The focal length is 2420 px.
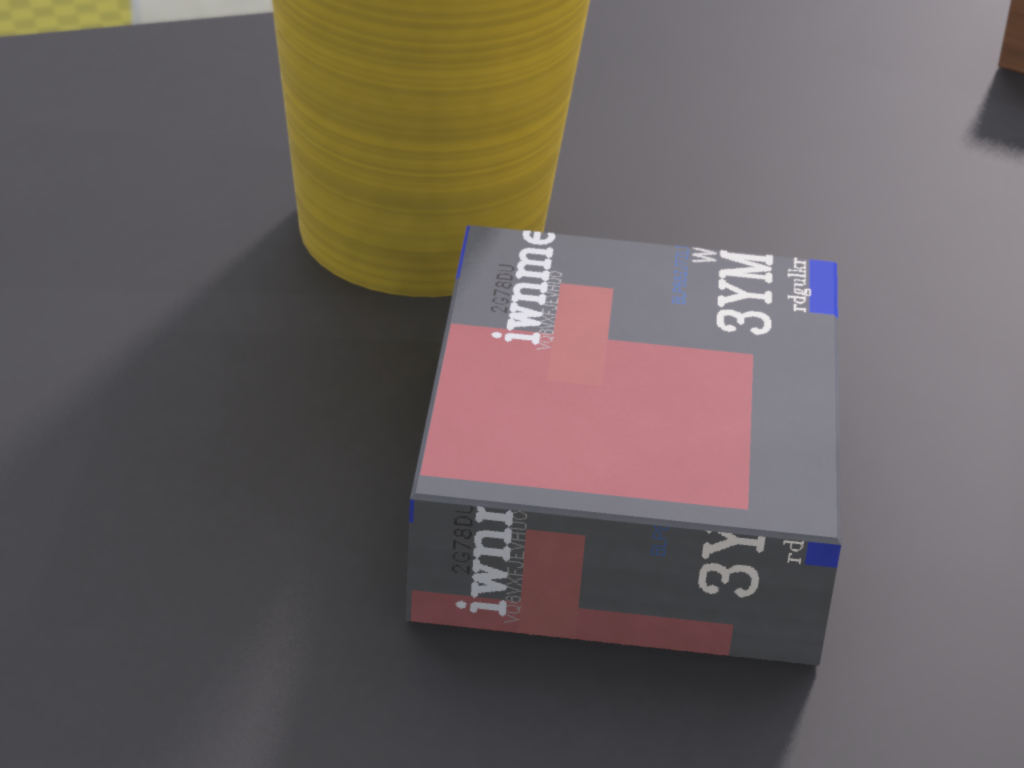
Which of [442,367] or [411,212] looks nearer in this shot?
[442,367]

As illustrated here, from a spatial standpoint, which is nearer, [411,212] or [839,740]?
[839,740]

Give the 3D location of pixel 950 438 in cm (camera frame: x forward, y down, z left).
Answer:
(47.2, 1.1, -8.6)

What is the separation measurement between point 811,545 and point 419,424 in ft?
0.313

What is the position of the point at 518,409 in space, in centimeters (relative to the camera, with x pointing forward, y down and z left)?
(42.4, 0.4, -0.1)

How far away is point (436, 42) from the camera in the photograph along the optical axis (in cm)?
45.7

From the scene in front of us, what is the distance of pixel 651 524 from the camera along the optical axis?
1.321 ft

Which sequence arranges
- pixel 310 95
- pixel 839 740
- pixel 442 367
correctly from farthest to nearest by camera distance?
pixel 310 95 > pixel 442 367 > pixel 839 740

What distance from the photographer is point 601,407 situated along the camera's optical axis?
42.6cm

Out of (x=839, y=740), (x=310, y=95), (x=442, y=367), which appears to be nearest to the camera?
(x=839, y=740)

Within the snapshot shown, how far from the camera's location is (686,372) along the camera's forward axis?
1.429 ft

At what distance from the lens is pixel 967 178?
0.549 m

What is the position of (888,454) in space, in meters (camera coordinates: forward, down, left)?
(0.467, 0.014, -0.073)

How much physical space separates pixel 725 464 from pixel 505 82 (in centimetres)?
9.7

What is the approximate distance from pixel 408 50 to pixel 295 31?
0.087 ft

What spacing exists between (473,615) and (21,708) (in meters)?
0.078

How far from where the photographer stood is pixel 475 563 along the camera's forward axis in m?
0.412

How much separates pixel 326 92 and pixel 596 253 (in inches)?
2.45

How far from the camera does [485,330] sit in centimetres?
44.3

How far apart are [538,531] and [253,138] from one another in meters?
0.173

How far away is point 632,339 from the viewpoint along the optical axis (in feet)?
1.453

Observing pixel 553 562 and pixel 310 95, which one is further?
pixel 310 95

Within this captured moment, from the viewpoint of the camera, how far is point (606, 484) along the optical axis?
0.409 meters
